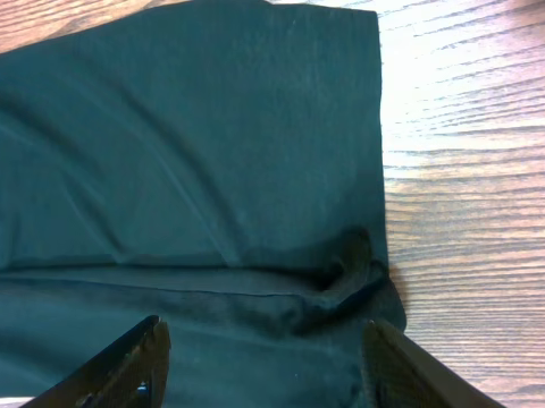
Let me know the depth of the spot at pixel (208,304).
10.8 inches or so.
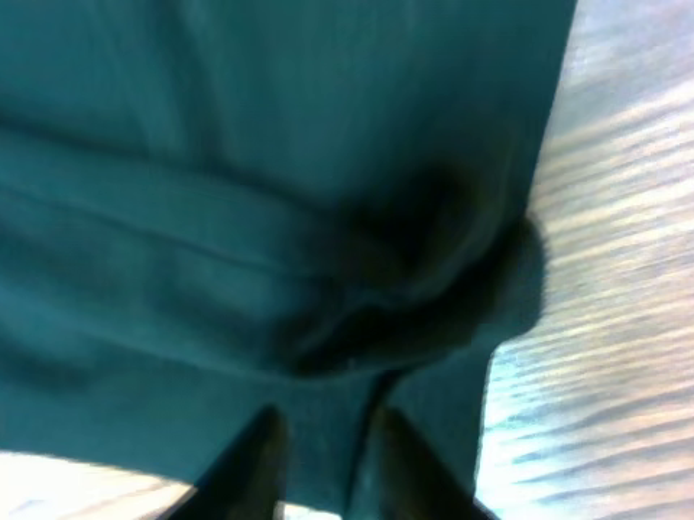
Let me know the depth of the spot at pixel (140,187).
5.5 inches or so.
